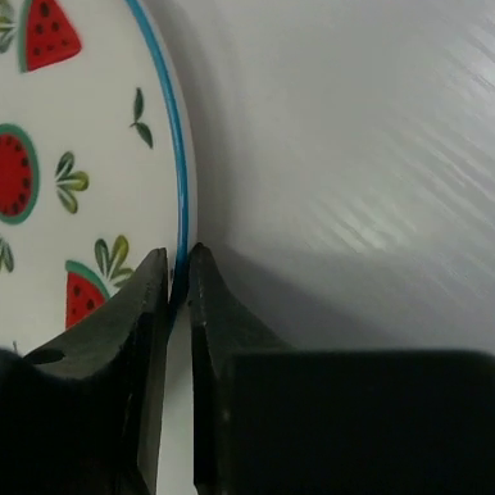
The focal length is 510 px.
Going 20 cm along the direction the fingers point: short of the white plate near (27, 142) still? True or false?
False.
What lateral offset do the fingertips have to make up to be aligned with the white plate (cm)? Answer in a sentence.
The horizontal offset in the image from the tool tip to the white plate is 6.3 cm to the left.
